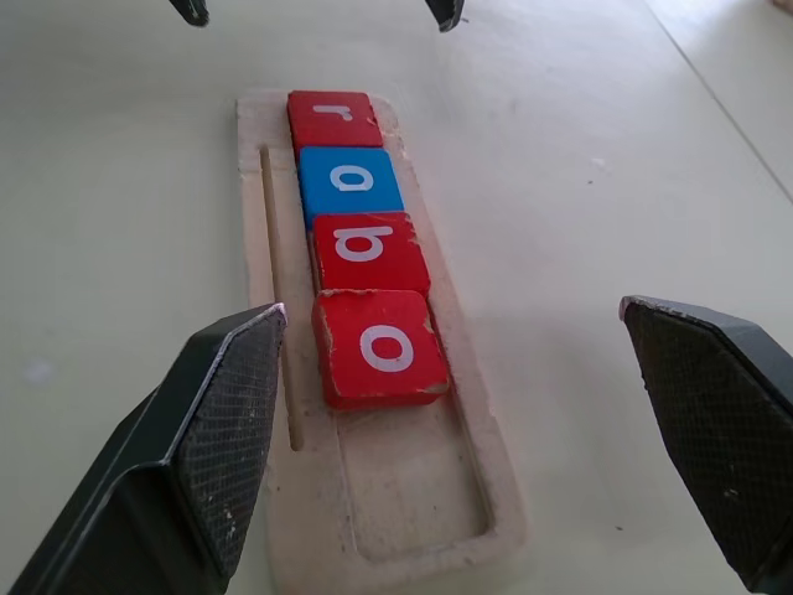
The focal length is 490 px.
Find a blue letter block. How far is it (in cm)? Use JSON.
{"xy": [342, 180], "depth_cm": 16.2}
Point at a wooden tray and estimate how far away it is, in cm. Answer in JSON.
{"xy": [394, 496], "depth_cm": 11.6}
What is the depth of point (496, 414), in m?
0.135
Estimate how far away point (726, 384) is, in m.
0.070
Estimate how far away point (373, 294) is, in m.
0.134
